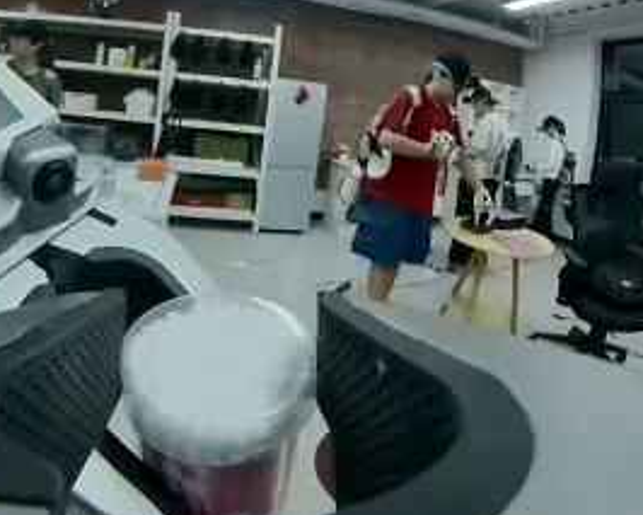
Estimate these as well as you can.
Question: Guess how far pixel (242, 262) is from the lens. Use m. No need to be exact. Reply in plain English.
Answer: Pixel (242, 262) sits 3.06 metres from the camera.

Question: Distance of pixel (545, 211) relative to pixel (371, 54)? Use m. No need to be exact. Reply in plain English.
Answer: Going straight from pixel (371, 54) to pixel (545, 211) covers 2.91 metres.

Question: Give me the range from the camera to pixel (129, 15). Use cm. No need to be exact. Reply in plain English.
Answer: Measured from the camera, pixel (129, 15) is 289 centimetres away.

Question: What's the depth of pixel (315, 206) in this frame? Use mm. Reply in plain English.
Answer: Pixel (315, 206) has a depth from the camera of 4477 millimetres.

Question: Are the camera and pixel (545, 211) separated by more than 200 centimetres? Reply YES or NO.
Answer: YES

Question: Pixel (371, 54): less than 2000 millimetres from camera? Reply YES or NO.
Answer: NO

